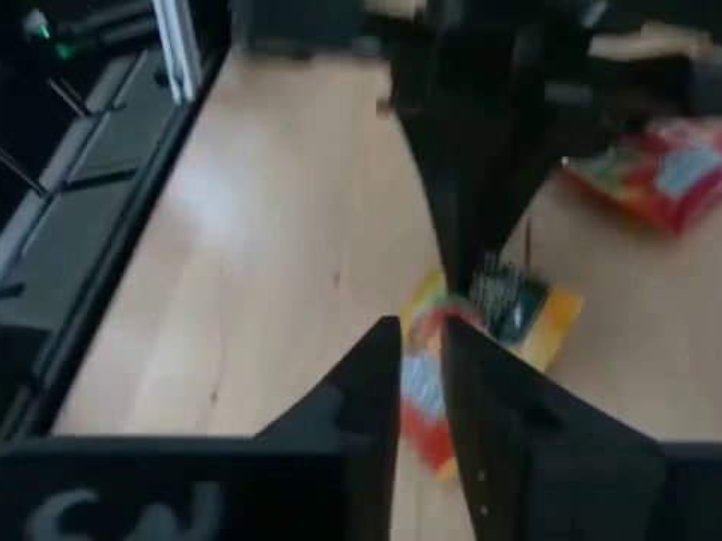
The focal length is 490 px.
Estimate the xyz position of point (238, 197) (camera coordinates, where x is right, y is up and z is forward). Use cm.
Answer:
(-7.4, 4.4, 29.8)

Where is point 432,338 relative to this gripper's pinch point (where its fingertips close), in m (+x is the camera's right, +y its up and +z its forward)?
(0.015, -0.009, 0.086)

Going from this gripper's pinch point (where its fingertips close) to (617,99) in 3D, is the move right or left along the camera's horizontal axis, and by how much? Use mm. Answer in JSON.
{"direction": "right", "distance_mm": 70}

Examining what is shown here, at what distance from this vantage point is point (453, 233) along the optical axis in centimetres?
18.0

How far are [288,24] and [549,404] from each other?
0.105 m

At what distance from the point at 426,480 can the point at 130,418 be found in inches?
5.59

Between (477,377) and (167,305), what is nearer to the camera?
(477,377)

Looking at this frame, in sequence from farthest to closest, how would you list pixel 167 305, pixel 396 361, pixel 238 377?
pixel 167 305, pixel 238 377, pixel 396 361

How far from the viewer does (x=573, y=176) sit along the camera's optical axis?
0.220 metres

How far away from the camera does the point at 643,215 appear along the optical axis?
19.1 cm

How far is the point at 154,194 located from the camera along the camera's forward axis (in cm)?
33.2

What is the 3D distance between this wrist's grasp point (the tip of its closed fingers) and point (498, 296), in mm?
76

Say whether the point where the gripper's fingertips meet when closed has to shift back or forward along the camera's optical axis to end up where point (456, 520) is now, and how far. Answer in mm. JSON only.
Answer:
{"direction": "forward", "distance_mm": 48}

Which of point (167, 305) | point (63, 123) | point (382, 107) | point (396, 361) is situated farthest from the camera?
point (63, 123)

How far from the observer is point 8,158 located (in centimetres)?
213.0

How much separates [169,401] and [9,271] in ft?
7.012

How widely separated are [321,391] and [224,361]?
166 millimetres

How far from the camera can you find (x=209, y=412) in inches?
8.41

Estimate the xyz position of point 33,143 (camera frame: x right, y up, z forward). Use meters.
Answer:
(-1.502, 0.584, 2.265)

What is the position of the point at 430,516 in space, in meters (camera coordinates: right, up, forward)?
(0.023, -0.081, 0.160)

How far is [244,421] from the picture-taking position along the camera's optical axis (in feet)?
0.673

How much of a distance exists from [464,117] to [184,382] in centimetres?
17.0

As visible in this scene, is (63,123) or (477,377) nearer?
(477,377)

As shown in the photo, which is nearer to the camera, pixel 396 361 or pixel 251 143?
pixel 396 361

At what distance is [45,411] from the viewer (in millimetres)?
246

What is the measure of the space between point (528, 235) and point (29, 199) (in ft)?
8.293

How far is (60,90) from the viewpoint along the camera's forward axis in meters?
2.445
